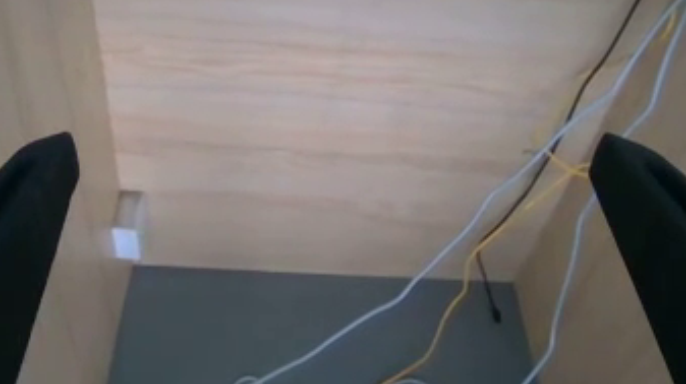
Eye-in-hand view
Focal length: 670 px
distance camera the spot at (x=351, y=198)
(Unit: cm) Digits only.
115.3

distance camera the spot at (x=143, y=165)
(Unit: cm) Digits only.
105.7

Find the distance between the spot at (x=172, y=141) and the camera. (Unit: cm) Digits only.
102.5

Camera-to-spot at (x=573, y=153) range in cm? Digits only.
109.1

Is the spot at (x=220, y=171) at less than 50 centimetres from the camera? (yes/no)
no

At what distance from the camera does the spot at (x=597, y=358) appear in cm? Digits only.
104.8

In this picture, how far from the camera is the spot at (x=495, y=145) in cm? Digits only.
108.0

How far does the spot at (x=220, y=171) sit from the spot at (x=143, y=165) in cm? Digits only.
12.1

